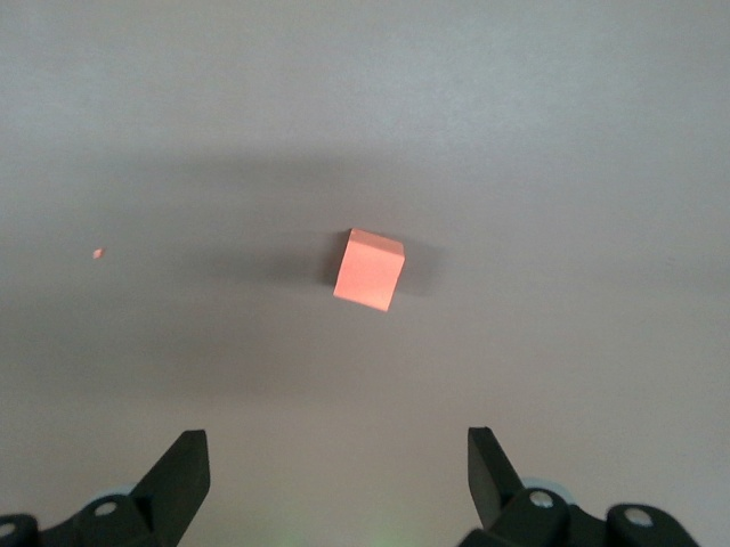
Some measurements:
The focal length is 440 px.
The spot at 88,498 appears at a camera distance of 64cm.
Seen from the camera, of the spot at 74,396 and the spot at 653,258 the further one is the spot at 74,396.
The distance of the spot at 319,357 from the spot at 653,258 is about 40cm.
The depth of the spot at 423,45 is 43cm.
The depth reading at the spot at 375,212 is 49cm.
